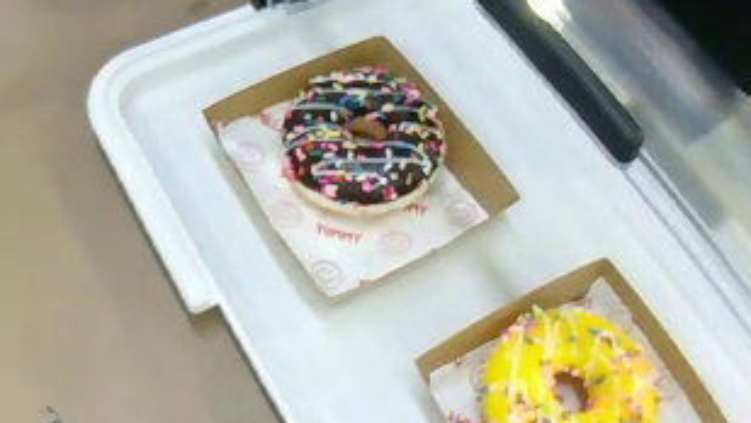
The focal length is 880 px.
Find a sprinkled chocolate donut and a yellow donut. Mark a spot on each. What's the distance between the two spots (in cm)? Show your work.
Sprinkled chocolate donut: at (365, 149), depth: about 48.6 cm
Yellow donut: at (565, 348), depth: about 42.7 cm
Difference across the image: about 14.2 cm
Depth difference = 48.6 - 42.7 = 5.9 cm
Straight-line distance = sqrt(difference across the image^2 + depth difference^2) = sqrt(14.2^2 + 5.9^2) = 15.4 cm
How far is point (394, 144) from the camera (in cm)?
48.7
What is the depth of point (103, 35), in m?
0.578
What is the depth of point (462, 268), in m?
0.486
